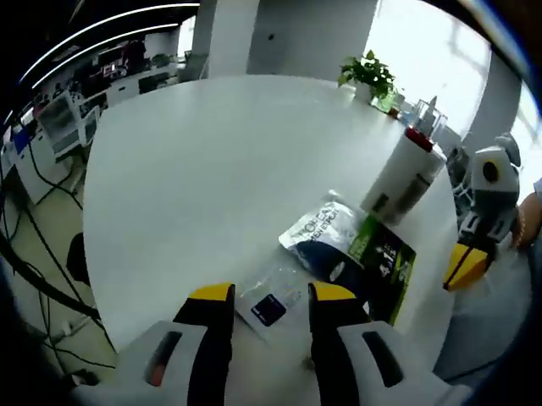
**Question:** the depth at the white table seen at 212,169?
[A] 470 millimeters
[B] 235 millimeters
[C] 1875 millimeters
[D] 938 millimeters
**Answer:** [B]

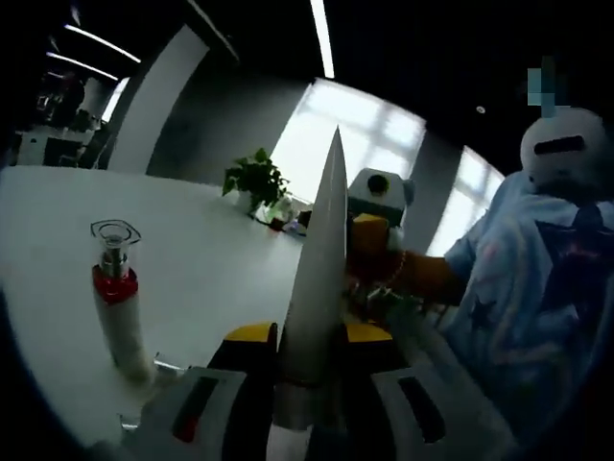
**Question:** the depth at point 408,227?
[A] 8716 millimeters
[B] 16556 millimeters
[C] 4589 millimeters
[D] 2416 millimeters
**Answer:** [D]

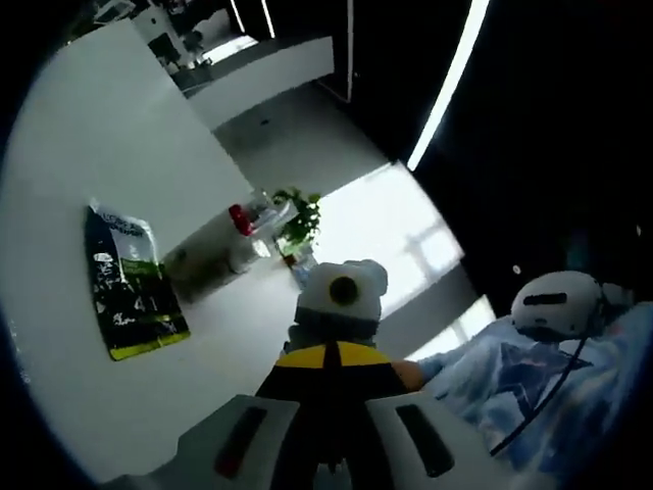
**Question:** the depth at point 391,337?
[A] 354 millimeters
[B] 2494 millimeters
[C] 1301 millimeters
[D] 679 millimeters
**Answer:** [B]

